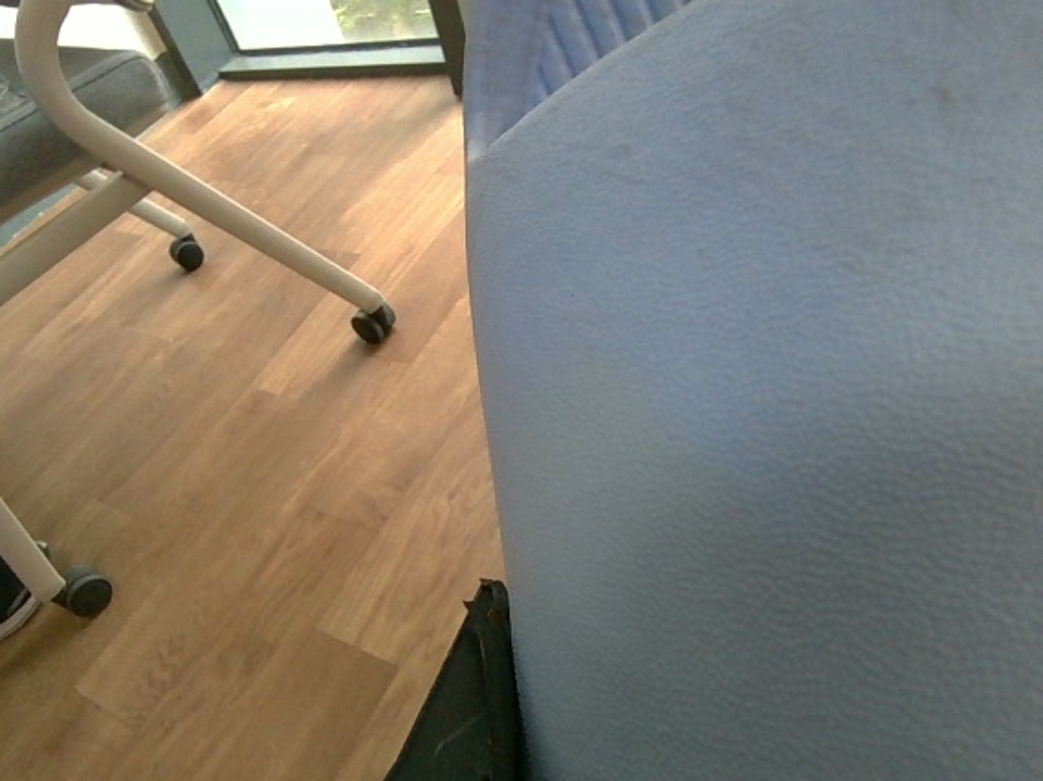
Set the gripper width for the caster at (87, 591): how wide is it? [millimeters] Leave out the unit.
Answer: 49
